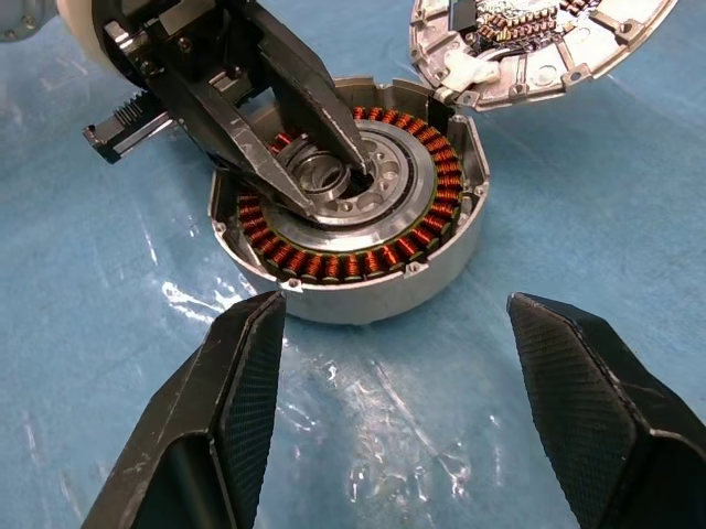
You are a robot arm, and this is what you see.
Q1. What's the range from the camera to the spot at (515,466) (inches)? Answer in JSON.
A1. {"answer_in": 4.9}

Q2. How far does the spot at (384,79) lie from the point of view of this shot (inches)? Answer in JSON.
A2. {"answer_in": 8.7}

Q3. What depth would a depth sensor at the camera report for the spot at (621,103) (inches)? Answer in JSON.
A3. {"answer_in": 7.6}

Q4. Which is at less depth: the spot at (398,214) or the spot at (569,432)? Answer in JSON.
A4. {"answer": "spot at (569,432)"}

Q5. What is the depth value of the spot at (205,254) (inches)? Answer in JSON.
A5. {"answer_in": 7.1}

Q6. Find the distance between the spot at (574,122) and the camera. Report lengths in inches. Answer in JSON.
A6. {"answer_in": 7.5}

